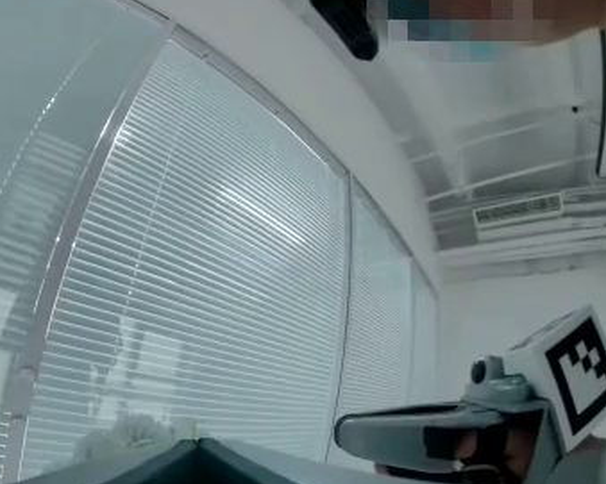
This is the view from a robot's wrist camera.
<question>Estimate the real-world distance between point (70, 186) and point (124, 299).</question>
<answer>28.1 cm</answer>
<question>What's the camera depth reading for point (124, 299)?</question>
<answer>48.0 cm</answer>
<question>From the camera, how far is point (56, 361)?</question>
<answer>32.2 cm</answer>
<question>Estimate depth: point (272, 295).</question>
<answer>87.3 cm</answer>
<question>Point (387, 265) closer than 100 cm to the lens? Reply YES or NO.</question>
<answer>NO</answer>
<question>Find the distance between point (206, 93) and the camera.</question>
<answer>89.7 cm</answer>
